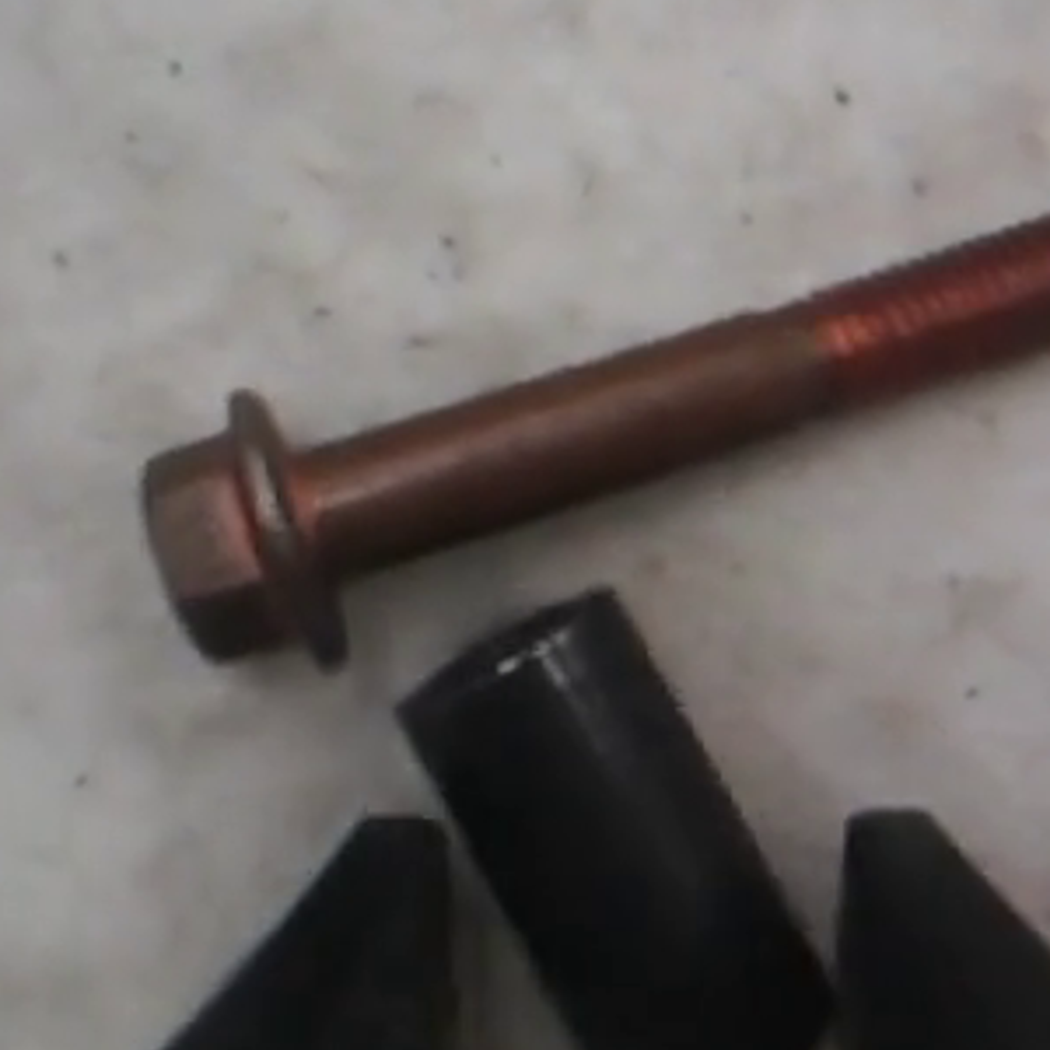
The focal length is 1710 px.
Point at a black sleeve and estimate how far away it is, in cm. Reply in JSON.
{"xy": [614, 911], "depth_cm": 11.4}
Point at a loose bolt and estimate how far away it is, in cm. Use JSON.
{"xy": [652, 418], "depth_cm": 11.8}
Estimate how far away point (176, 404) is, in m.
0.12
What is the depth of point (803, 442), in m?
0.13
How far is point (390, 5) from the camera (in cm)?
12.5
